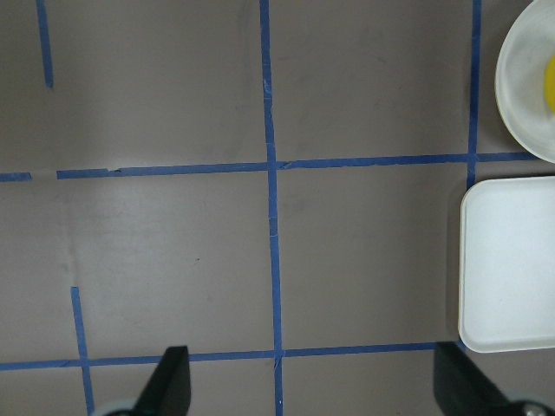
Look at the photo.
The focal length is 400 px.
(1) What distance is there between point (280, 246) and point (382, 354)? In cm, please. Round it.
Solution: about 20 centimetres
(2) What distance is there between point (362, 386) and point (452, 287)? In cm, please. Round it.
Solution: about 17 centimetres
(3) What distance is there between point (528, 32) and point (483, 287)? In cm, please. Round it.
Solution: about 30 centimetres
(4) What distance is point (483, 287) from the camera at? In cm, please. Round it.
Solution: about 51 centimetres
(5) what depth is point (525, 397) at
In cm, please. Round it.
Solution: about 54 centimetres
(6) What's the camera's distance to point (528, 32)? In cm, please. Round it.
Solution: about 45 centimetres
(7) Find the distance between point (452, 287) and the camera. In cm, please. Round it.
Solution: about 51 centimetres
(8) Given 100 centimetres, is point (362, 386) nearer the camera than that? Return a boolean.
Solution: true
